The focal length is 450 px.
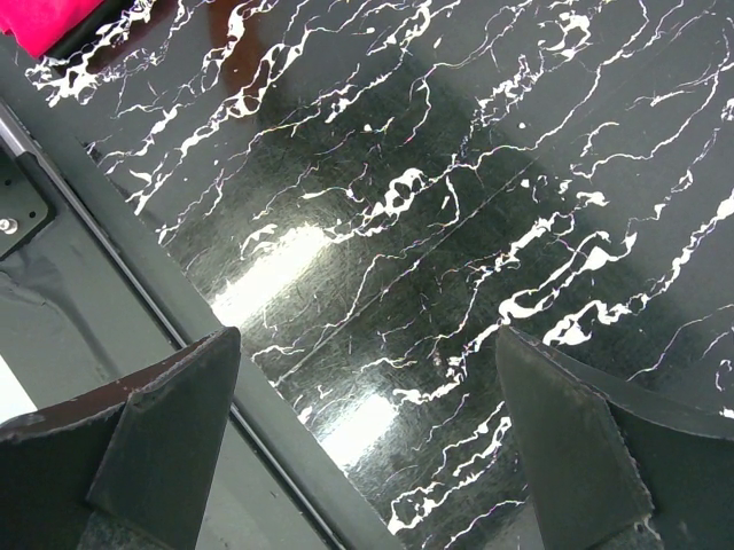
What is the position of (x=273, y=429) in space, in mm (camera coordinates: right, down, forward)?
(-78, 118, 354)

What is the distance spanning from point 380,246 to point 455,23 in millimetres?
205

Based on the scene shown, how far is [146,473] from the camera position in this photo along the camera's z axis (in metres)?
0.088

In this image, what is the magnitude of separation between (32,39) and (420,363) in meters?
0.434

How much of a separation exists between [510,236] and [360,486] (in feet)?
0.736

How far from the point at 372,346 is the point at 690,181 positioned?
0.279m

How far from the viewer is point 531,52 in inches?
14.61

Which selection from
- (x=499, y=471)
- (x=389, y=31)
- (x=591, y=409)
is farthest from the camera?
(x=389, y=31)

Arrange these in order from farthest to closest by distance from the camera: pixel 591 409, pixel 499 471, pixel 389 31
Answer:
pixel 389 31
pixel 499 471
pixel 591 409

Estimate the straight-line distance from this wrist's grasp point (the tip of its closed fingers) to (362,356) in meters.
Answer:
0.206

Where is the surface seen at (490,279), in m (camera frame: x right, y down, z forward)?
(0.092, -0.001, 0.350)

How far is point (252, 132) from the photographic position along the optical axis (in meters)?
0.385

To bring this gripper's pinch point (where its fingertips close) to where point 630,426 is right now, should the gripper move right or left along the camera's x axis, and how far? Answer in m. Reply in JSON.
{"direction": "right", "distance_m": 0.045}

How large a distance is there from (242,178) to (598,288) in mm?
300

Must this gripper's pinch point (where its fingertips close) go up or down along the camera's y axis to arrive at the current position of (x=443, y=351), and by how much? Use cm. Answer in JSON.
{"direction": "down", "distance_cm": 3.5}

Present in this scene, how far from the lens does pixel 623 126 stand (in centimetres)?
35.6

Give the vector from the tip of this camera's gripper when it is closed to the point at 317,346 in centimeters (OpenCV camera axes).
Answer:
(-4.1, 3.3, 20.7)

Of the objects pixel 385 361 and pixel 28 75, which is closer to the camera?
pixel 385 361

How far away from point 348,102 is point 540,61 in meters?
0.164

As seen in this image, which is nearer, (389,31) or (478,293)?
(478,293)

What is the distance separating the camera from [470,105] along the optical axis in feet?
1.213

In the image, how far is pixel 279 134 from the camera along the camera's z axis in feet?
1.255

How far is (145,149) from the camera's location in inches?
15.49

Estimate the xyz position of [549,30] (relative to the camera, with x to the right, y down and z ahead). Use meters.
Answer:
(0.149, -0.209, 0.372)

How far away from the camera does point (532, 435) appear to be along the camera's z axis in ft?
0.388

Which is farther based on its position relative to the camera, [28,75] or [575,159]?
[28,75]

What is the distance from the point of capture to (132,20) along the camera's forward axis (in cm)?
41.2
